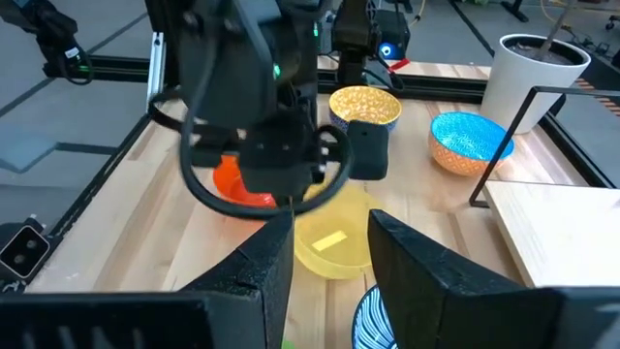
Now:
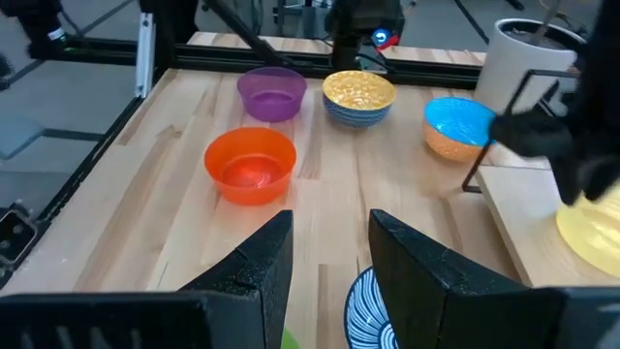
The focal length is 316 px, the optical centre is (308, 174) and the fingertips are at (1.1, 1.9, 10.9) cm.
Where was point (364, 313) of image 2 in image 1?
[372, 331]
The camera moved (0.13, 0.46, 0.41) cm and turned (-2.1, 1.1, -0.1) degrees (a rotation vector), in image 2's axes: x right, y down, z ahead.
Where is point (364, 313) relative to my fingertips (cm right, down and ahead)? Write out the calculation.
Same point in image 1: (372, 331)
Lens distortion: small
Without the rotation = (372, 331) rotated by (2.1, -1.1, 0.1) degrees = (364, 316)
Disparity in y = 316 - 313 = 3 px, too small to triangulate
Estimated depth: about 30.1 cm
Right of the camera = (x - centre x) * depth / focal length = (364 - 308) * 30.1 / 316 = 5.3 cm
Down from the camera = (y - centre y) * depth / focal length = (313 - 174) * 30.1 / 316 = 13.2 cm
From the fingertips = (right, down, depth) - fingertips = (5.3, 13.2, 30.1) - (1.1, 1.9, 10.9) = (4.2, 11.3, 19.2) cm
Between the fingers? no
